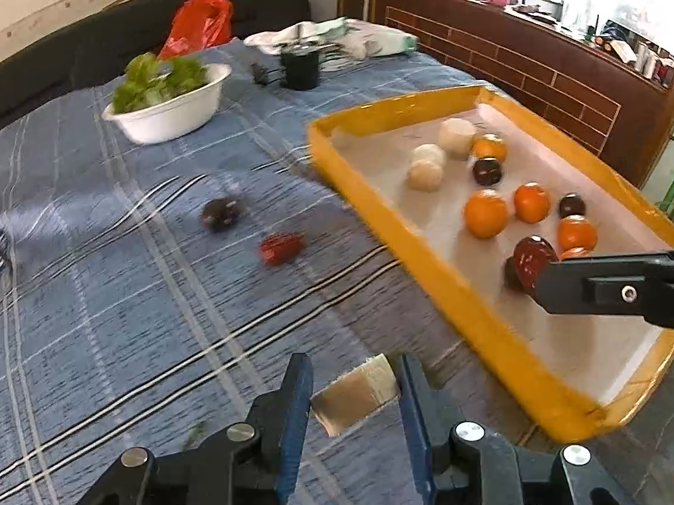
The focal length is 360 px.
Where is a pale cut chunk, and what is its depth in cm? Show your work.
Position in the image: (354, 396)
Endpoints: (318, 421), (392, 369)
Size in pixels = √((392 − 318)² + (421 − 369)²) = 90 px
Physical size ≈ 2.9 cm
Depth = focal length × physical size / size in pixels = 360 × 2.9 / 90 = 11.6 cm
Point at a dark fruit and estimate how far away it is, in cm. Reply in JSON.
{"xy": [223, 214], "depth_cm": 25.3}
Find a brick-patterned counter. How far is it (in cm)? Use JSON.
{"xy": [509, 52], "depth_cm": 85.3}
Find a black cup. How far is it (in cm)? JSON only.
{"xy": [300, 67], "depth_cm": 41.4}
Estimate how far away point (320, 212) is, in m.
0.280
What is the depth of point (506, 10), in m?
0.818
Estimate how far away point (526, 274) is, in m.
0.133
